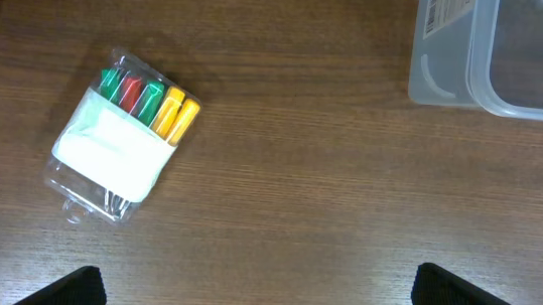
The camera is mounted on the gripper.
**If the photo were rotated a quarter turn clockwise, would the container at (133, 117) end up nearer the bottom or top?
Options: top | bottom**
top

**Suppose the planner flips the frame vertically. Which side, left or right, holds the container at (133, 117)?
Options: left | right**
left

